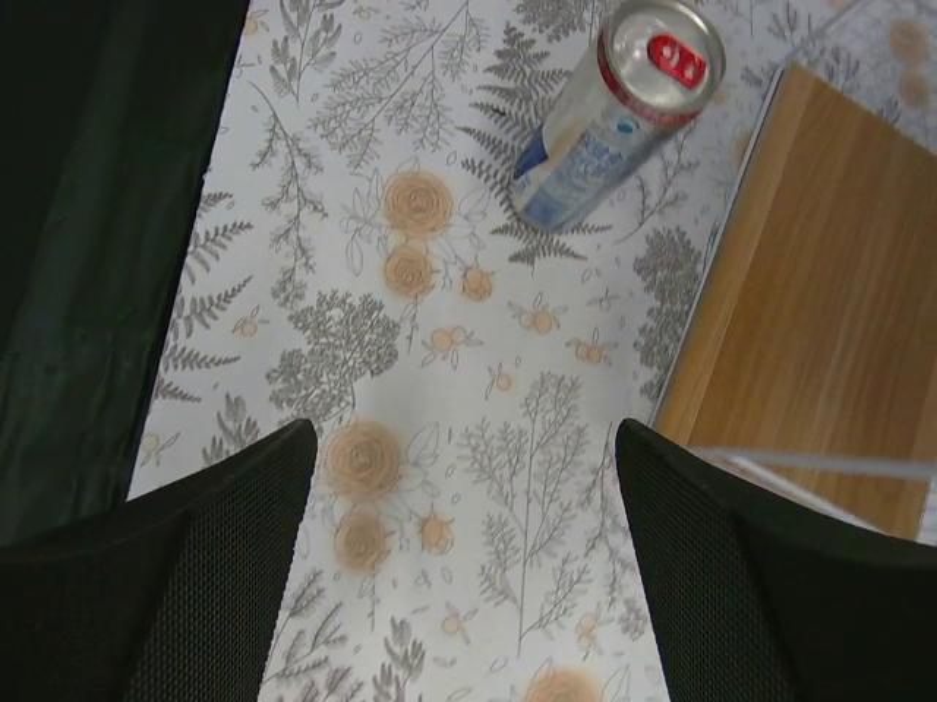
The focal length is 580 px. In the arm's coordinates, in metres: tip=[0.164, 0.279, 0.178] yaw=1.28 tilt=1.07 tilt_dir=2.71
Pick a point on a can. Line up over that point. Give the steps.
Can: at (652, 69)
Where the gripper would land: (391, 447)
Error right in the image ≈ 0.080 m
Error up in the image ≈ 0.140 m
Image right, in the arm's axes = (cos(yaw), sin(yaw)) = (cos(1.28), sin(1.28)) = (0.287, 0.958)
Image up, in the arm's axes = (-sin(yaw), cos(yaw)) = (-0.958, 0.287)
Move = error right * image right + error up * image up = 0.080 * (0.287, 0.958) + 0.140 * (-0.958, 0.287) = (-0.111, 0.117) m
Target = tip + move = (0.164, 0.279) + (-0.111, 0.117) = (0.053, 0.396) m
Distance to move = sqrt((-0.111)^2 + 0.117^2) = 0.161 m
Lined up before moving (within 0.02 m)? 0.161 >= 0.02, so no
